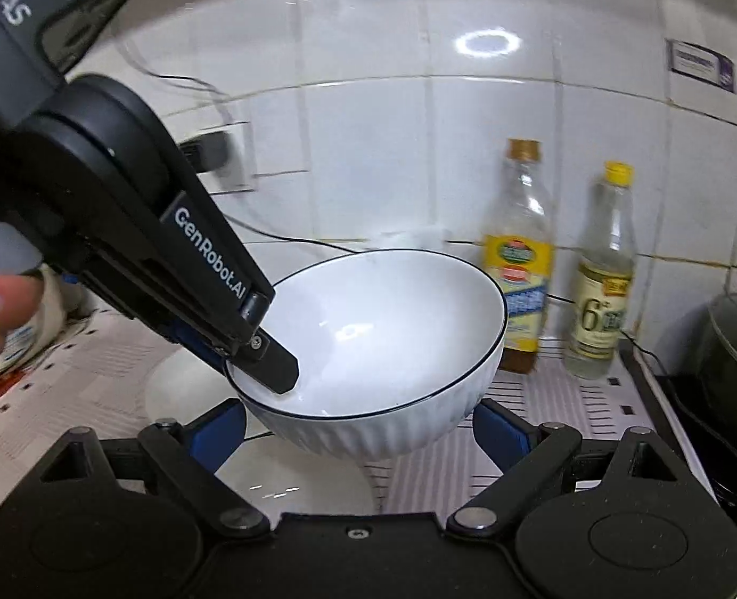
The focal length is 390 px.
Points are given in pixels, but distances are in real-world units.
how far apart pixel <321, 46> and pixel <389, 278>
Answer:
About 345 mm, straight-line.
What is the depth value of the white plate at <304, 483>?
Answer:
Close to 299 mm.
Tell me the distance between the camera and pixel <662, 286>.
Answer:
425 mm.
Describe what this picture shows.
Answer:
A black gripper holds a white bowl with a dark rim above a patterned counter covering, with white dishes below it and two bottles standing near a white tiled wall.
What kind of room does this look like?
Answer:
A kitchen with a tiled wall
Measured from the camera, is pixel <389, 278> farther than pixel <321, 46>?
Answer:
No.
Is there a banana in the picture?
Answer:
No, there is no banana in view.
